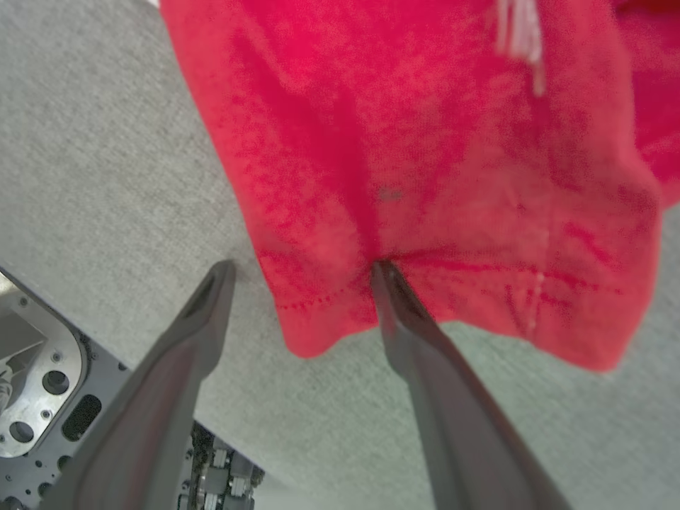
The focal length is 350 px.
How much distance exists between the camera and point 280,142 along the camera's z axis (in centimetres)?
9.0

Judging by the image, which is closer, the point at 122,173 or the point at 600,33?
the point at 600,33

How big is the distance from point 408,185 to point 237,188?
1.85 inches

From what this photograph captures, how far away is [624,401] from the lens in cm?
11.3

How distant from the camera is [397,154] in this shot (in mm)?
93

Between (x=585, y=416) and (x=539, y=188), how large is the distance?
0.075 meters

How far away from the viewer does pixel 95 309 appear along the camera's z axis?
0.112 metres

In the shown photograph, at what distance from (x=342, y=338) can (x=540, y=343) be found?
0.184 ft

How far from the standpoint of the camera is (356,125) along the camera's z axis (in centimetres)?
9.0

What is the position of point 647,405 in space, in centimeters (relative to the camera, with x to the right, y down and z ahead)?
(9.4, 4.6, 11.3)

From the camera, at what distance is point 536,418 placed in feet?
0.376

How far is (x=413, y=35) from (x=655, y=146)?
62 mm

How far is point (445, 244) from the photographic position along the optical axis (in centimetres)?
10.1

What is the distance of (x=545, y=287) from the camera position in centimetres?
9.9

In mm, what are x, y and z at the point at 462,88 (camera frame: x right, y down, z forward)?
(29, -40, 86)

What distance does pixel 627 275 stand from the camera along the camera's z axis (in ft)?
0.299

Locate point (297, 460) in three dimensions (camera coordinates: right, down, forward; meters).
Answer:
(-0.015, 0.074, 0.123)

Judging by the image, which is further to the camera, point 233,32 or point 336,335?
point 336,335

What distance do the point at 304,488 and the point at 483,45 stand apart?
0.148 meters

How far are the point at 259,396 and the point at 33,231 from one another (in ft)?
0.313
